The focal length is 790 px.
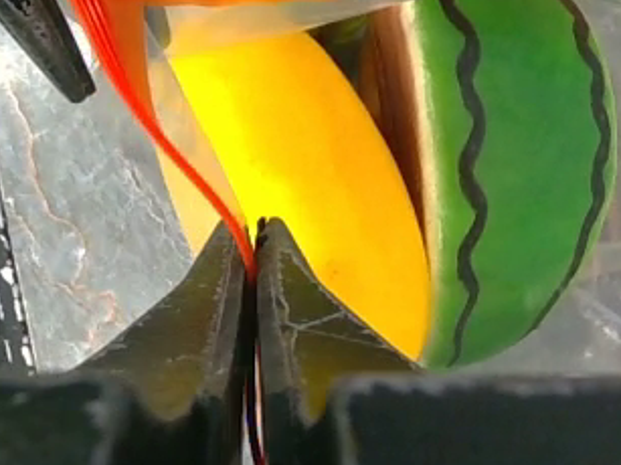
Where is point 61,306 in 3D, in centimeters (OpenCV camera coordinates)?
(-11.1, 3.3, 35.2)

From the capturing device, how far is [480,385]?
3.6cm

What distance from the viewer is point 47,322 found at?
353 millimetres

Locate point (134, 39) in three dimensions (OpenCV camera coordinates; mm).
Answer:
(-27, -30, 118)

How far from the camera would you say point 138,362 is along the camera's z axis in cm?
8.2

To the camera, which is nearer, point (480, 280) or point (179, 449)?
point (179, 449)

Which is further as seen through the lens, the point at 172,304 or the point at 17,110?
the point at 17,110

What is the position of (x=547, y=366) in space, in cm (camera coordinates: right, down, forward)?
(10.0, 5.6, 35.1)

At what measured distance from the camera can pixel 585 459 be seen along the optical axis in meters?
0.034

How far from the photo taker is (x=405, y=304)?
197 mm

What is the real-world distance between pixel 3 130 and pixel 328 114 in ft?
0.704

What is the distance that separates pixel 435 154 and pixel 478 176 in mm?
13

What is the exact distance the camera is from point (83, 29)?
4.57 inches

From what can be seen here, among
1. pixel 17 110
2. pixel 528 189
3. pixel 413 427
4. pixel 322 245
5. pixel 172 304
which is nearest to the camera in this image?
pixel 413 427

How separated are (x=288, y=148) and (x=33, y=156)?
203 mm

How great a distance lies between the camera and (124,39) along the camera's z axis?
116 millimetres

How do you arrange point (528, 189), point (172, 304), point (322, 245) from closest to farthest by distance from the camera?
point (172, 304), point (322, 245), point (528, 189)

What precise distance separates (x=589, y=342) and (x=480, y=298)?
0.160 m

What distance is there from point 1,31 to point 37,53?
0.851 ft

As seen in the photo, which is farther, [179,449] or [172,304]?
[172,304]

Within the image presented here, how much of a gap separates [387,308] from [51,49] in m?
0.106

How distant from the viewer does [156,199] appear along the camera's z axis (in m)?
0.349

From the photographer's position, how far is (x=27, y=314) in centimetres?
35.3
